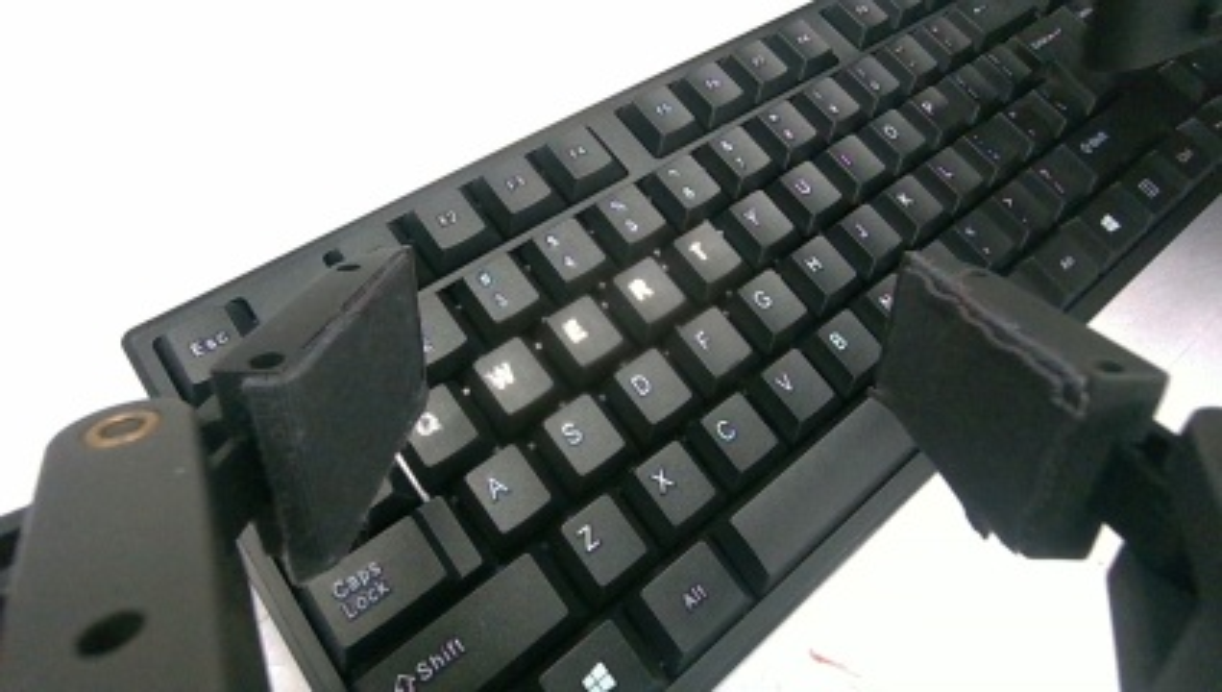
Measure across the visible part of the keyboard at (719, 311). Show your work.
Real size: about 13.1 cm
Opposite edges: (616, 99), (840, 558)
Apparent size = sqrt((840 - 616)^2 + (558 - 99)^2) = 511 px
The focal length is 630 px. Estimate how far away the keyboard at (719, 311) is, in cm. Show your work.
Depth = focal length * real size / apparent size = 630 * 13.1 / 511 = 16.2 cm
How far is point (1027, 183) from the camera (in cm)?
18.4
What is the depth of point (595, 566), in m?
0.12
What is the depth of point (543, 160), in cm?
16.2
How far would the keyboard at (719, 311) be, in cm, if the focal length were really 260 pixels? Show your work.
Depth = focal length * real size / apparent size = 260 * 13.1 / 511 = 6.7 cm
